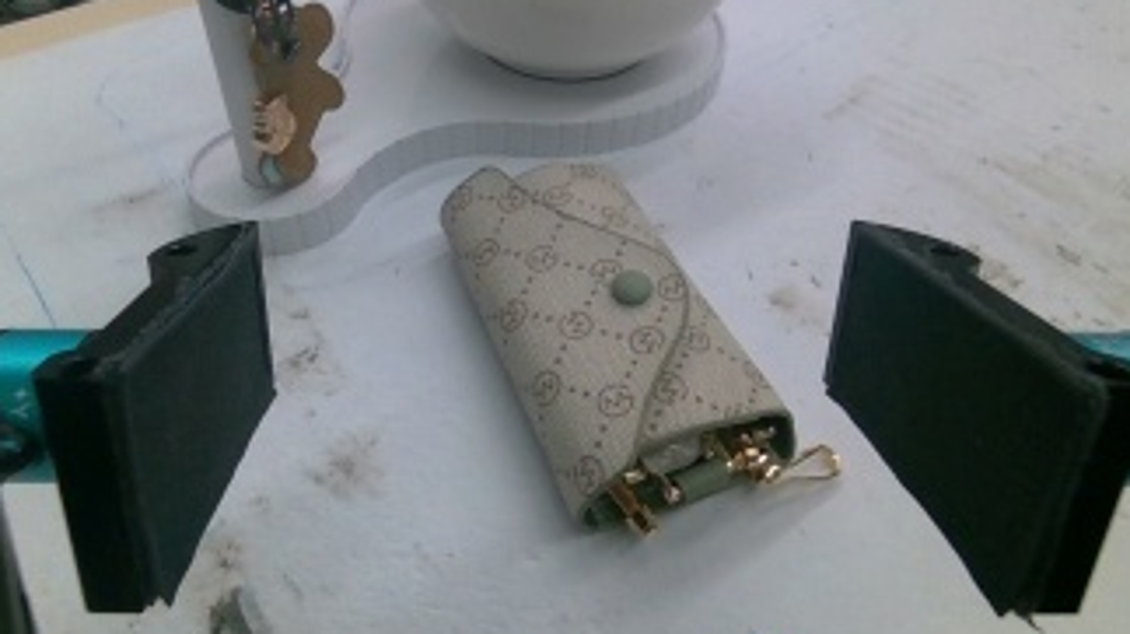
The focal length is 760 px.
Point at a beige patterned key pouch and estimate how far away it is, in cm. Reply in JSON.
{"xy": [659, 418], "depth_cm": 17.4}
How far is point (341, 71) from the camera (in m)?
0.301
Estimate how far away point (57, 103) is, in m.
0.306
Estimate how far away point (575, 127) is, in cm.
28.2
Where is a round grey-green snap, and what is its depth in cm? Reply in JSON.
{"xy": [627, 285], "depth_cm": 19.4}
